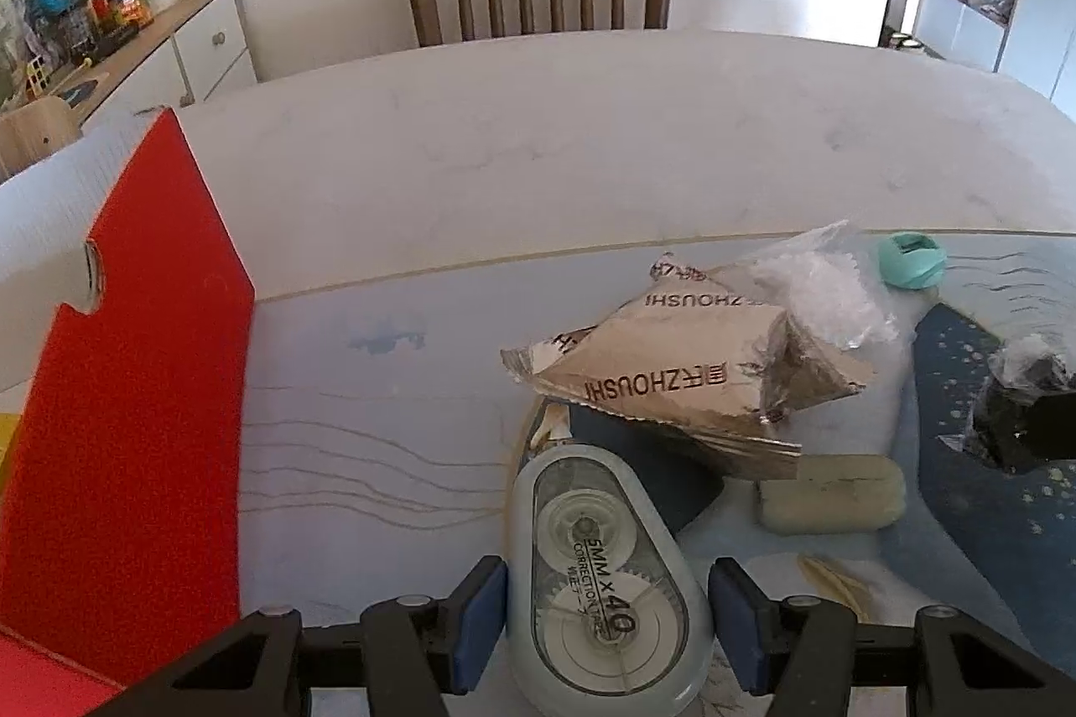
Of the mat at (1035, 533) and the red box at (137, 382), the one farther from the camera is the mat.
The eraser at (834, 504) is approximately 2.6 centimeters in width.
From the camera's viewpoint, the farther of the foil packet at (683, 374) and the correction tape at (607, 584) is the foil packet.
The estimated distance from the correction tape at (607, 584) to the foil packet at (683, 374) is 6.8 centimeters.
The Euclidean distance from the red box at (137, 382) to the eraser at (834, 504) measures 22.0 centimeters.
The range from the camera to the eraser at (834, 504) is 19.3 centimeters.
